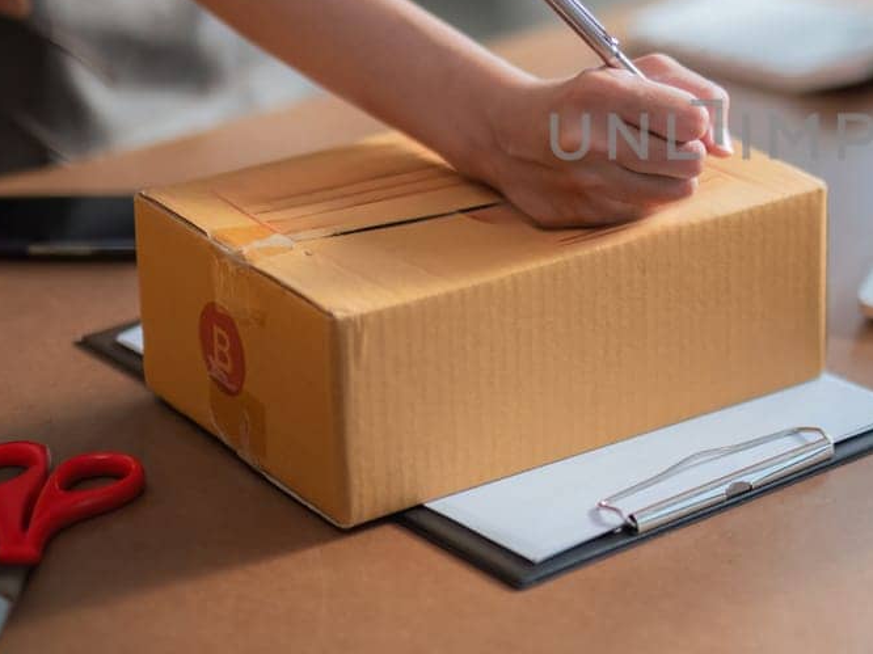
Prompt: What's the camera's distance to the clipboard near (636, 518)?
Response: It's roughly 1068 mm from the lens.

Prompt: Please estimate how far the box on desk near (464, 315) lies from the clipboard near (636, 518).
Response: About 94 mm apart.

